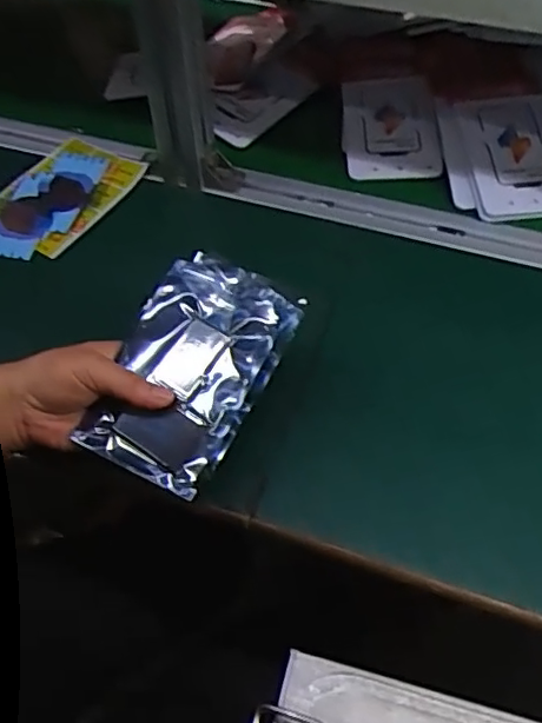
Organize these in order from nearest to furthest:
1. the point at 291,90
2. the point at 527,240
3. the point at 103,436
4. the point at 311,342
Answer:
1. the point at 103,436
2. the point at 311,342
3. the point at 527,240
4. the point at 291,90

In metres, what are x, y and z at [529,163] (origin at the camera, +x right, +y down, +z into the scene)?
(0.231, -0.177, 0.629)

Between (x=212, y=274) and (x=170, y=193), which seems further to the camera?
(x=170, y=193)

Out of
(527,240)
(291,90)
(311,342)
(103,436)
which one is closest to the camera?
(103,436)

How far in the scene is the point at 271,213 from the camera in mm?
630

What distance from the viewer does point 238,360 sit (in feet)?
1.520

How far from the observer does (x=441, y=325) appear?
1.874ft

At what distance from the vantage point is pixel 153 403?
1.425ft

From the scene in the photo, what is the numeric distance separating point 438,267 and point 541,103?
0.204 m

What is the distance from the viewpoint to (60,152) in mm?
673

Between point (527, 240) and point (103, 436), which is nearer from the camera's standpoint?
point (103, 436)

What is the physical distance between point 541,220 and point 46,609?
1.841ft

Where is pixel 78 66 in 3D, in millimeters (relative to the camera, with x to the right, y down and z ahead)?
(-223, -341, 801)

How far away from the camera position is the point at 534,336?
0.573 meters

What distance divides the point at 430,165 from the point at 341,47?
0.191m

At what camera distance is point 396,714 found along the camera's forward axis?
413 millimetres

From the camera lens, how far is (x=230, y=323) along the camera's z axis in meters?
0.468

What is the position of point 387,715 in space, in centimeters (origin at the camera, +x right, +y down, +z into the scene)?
(6.9, 21.2, 41.2)

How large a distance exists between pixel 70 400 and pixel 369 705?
10.34 inches

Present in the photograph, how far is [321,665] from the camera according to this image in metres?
0.429

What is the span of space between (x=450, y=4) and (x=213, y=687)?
23.46 inches

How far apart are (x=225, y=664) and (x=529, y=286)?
437 mm

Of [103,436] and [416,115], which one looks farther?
[416,115]
